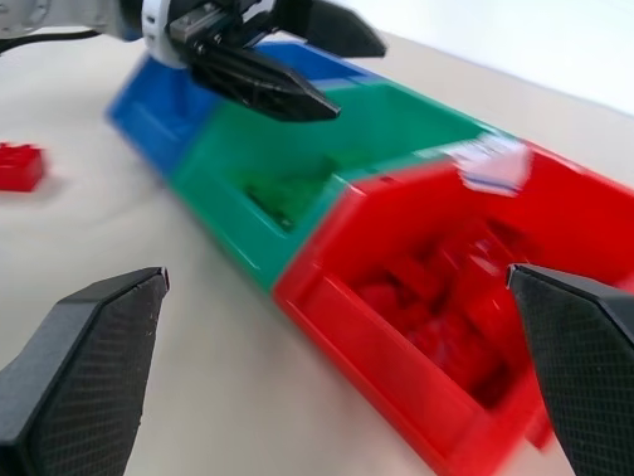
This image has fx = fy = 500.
Q1. does pixel (x=159, y=150) sit further than 0.7 m away from the lens
Return JSON.
A1. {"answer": false}

Q2. Which is closest to the camera between pixel (x=97, y=363) and pixel (x=45, y=144)? Return JSON.
A2. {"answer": "pixel (x=97, y=363)"}

Q3. What depth would a depth sensor at the camera report for pixel (x=255, y=384) (metres)? Return JSON.
A3. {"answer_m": 0.220}

Q4. farther from camera: pixel (x=279, y=397) or pixel (x=445, y=131)? Return JSON.
A4. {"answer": "pixel (x=445, y=131)"}

Q5. Pixel (x=599, y=210) — depth (metres)? Return JSON.
A5. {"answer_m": 0.264}

Q6. what is distance between pixel (x=255, y=384) and pixel (x=279, y=397)
Measure in metres. Return JSON.
A6. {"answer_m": 0.013}

Q7. What is the Euclidean distance between pixel (x=97, y=363) and pixel (x=159, y=150) (metres)? Return JSON.
A7. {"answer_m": 0.281}

